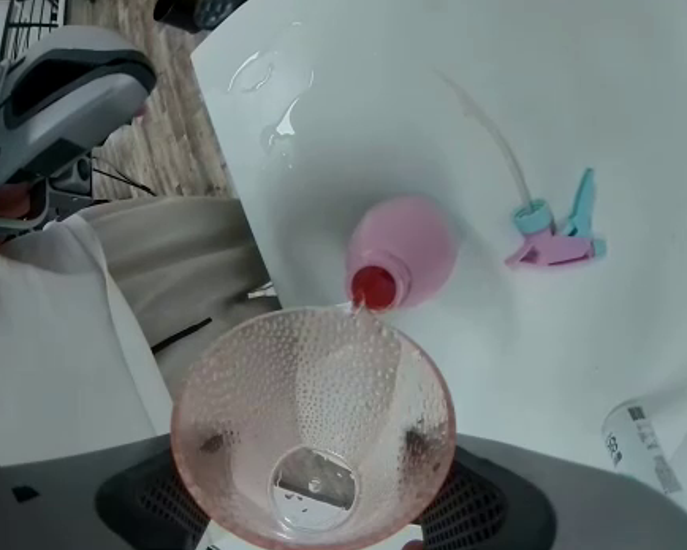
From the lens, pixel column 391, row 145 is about 22 centimeters away.
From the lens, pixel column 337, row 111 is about 23 centimeters away.
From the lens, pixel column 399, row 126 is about 21 centimeters away.
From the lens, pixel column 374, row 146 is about 23 centimeters away.
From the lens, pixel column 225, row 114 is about 26 centimeters away.
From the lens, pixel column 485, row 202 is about 21 centimeters away.
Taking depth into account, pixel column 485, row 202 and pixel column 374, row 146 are 11 centimeters apart.
